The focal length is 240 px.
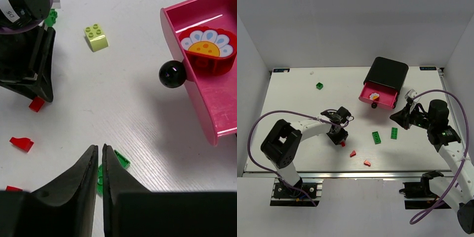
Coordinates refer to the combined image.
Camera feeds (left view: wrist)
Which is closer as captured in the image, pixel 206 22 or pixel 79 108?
pixel 206 22

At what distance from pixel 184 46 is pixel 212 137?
0.11m

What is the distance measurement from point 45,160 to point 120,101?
15.8 cm

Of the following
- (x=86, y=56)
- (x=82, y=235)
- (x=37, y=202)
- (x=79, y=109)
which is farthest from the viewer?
(x=86, y=56)

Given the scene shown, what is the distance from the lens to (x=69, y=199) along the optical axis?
67 millimetres

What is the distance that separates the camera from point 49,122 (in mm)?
408

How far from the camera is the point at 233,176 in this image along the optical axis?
348 mm

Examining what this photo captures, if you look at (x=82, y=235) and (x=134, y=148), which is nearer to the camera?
(x=82, y=235)

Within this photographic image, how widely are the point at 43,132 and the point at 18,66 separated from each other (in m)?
0.12

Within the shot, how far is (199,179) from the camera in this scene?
0.35 metres

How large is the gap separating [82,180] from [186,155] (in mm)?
302

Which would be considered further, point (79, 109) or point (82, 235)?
point (79, 109)

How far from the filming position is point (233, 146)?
36.6 cm

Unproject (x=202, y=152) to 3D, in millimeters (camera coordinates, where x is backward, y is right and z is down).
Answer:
(-366, 128, 53)

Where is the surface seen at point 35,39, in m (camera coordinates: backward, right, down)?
(-0.340, -0.120, -0.113)

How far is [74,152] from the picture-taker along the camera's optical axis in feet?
1.25

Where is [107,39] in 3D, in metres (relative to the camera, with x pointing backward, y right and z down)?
(-0.479, -0.022, -0.157)

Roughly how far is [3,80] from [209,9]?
29.3 cm

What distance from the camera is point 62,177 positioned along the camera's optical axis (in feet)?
0.31

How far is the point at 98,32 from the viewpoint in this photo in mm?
459

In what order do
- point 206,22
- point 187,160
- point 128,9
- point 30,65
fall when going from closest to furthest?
point 206,22
point 30,65
point 187,160
point 128,9

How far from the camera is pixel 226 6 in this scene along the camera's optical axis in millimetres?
300

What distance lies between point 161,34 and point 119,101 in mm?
169
